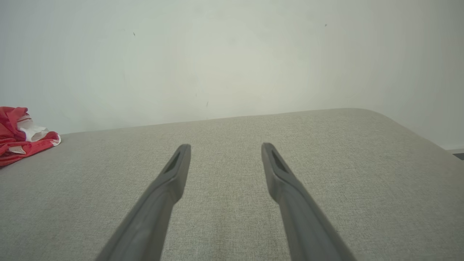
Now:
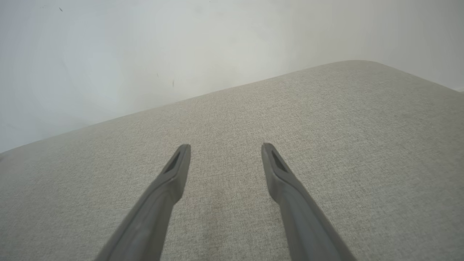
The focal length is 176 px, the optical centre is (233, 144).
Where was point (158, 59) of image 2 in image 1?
[201, 83]
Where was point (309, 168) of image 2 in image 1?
[311, 180]
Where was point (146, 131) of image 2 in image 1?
[192, 138]
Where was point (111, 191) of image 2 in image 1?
hidden
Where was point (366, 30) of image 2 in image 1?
[376, 84]
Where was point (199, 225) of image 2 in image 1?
[235, 203]
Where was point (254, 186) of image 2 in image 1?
hidden
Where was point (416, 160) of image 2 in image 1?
[386, 186]
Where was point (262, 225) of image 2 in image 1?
[277, 209]
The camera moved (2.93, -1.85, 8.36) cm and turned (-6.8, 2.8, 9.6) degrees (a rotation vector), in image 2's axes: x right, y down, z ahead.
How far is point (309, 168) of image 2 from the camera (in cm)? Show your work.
Same point in image 1: (311, 180)
Lens distortion: small
Corrected for the turn = (311, 180) rotated by (6.8, -2.8, -9.6) degrees = (303, 146)
Shift in y = 146 - 168 = -22 px
Pixels from centre = 146 - 144 = 2 px
Depth = (focal length * move down - pixels from centre * move ahead) / shift = (176 * (-1.85) - 2 * 8.36) / (-22) = (-325.6 - 16.72) / (-22) = -342.32 / (-22) = 15.6 cm
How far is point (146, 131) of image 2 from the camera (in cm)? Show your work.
Same point in image 1: (192, 138)
Lens distortion: small
Corrected for the turn = (192, 138) rotated by (6.8, -2.8, -9.6) degrees = (180, 125)
Shift in x = 180 - 146 = 34 px
Pixels from centre = 180 - 233 = -53 px
Depth = (focal length * move right - pixels from centre * move ahead) / shift = (176 * 2.93 - (-53) * 8.36) / 34 = (515.68 - (-443.08)) / 34 = 958.76 / 34 = 28.2 cm
